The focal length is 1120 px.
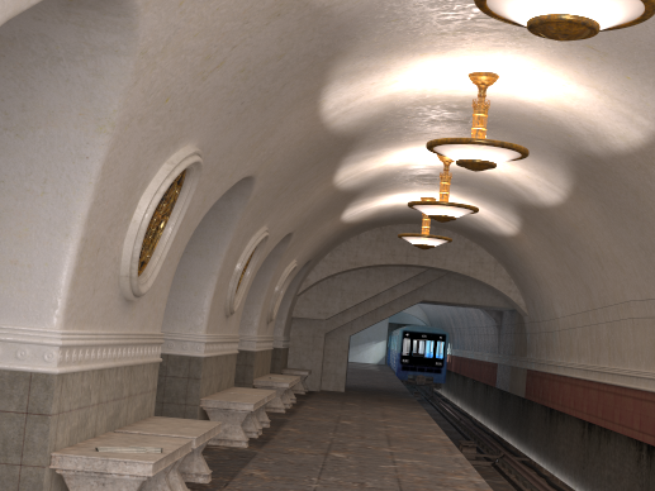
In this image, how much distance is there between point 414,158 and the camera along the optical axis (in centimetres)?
1606

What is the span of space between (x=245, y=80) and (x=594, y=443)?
39.3ft

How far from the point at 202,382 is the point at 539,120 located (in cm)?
479

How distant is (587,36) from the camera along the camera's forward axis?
6135mm

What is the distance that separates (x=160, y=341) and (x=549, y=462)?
14.2 m

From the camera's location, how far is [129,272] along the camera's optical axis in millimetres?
7973

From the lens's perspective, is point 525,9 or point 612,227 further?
point 612,227

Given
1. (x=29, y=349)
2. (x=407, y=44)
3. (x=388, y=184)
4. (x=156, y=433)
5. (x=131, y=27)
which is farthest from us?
(x=388, y=184)

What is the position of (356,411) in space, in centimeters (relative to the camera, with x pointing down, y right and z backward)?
(303, 53, -2043)

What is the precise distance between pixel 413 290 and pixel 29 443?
2096cm

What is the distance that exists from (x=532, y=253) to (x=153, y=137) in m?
14.4

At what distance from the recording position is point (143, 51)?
6.10 meters

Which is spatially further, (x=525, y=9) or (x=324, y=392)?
(x=324, y=392)

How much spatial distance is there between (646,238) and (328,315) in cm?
1342

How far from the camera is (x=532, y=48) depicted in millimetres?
9802

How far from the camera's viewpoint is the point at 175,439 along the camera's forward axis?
26.4 ft

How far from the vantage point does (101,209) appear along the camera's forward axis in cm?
698

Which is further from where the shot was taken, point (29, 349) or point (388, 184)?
point (388, 184)

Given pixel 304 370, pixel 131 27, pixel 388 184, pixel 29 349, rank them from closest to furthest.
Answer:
1. pixel 131 27
2. pixel 29 349
3. pixel 388 184
4. pixel 304 370

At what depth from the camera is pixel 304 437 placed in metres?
14.6

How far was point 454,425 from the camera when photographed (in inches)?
1378

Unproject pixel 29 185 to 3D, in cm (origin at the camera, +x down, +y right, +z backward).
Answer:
(-35, -173, -666)

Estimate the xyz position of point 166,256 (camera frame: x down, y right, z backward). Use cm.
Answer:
(8, -125, -889)
